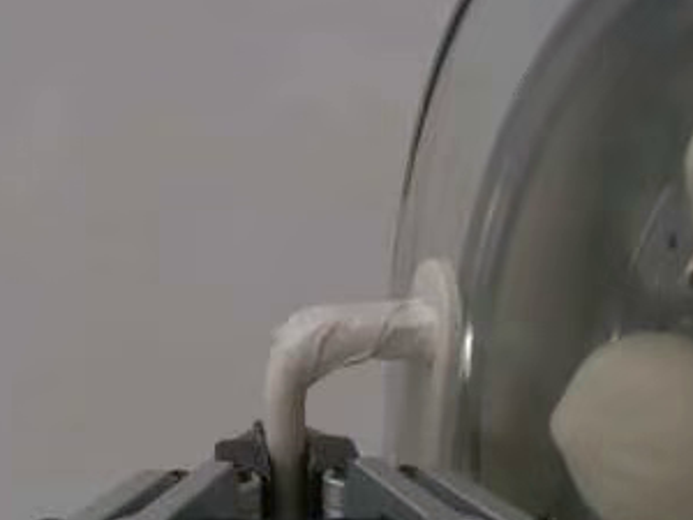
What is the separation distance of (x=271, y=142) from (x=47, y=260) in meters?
0.154

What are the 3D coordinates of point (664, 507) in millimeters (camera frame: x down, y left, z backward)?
(82, -104, -269)

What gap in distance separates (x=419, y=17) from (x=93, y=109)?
0.204 metres

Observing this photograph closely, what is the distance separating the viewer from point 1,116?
1.427 feet

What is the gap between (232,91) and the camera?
1.478 ft

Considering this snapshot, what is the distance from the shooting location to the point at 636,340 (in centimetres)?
30.1

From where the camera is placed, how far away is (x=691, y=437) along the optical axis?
0.877ft

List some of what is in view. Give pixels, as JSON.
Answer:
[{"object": "cover", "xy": [465, 283]}]

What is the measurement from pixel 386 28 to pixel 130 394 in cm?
27.1

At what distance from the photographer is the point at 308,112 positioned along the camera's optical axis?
0.457 m

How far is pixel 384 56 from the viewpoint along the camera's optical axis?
1.523ft

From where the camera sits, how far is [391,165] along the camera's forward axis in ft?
1.533

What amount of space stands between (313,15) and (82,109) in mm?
149

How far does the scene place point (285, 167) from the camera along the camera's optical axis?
45.7cm

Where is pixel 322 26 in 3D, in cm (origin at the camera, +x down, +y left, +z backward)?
(-13.8, 1.6, -45.6)
